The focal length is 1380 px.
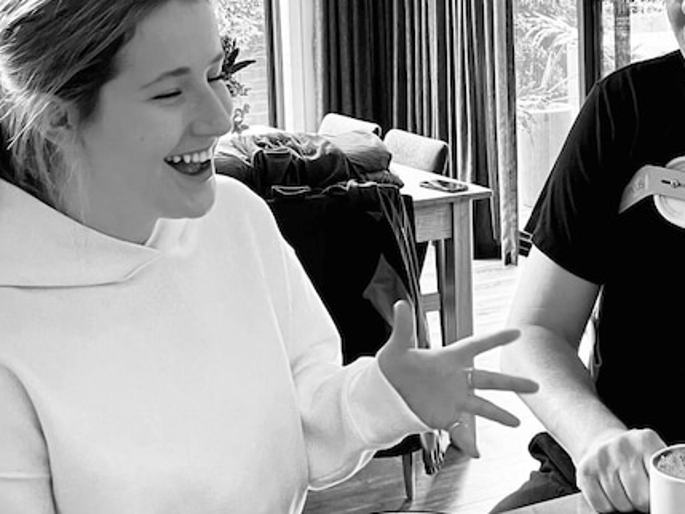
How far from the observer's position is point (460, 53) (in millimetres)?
6382

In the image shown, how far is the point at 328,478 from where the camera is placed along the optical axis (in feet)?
5.17

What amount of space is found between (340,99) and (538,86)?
3.89 feet

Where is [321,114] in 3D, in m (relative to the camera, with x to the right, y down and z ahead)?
(-0.10, -0.73, 7.09)

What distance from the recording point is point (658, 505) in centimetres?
125

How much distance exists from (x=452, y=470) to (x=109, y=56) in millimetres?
2623

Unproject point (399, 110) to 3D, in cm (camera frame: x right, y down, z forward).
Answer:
(29, -74, 696)

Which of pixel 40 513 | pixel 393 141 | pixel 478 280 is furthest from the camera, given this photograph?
pixel 478 280

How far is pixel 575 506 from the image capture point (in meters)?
1.41

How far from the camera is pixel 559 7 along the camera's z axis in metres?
6.05

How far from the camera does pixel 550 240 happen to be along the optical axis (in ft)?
6.44

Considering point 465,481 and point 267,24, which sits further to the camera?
point 267,24

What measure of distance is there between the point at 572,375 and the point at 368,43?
5.45 meters

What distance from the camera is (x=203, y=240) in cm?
154

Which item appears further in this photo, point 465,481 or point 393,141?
point 393,141

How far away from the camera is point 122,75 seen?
1385 millimetres

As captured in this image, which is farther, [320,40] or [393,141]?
[320,40]

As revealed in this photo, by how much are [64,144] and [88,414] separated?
0.27m

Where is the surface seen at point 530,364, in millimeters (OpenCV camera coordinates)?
(254, 146, 1848)

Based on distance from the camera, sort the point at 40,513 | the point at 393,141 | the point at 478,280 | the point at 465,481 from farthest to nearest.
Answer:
the point at 478,280
the point at 393,141
the point at 465,481
the point at 40,513

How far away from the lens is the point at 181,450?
4.63 ft

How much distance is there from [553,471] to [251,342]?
58 cm

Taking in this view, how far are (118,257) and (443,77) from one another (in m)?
5.25
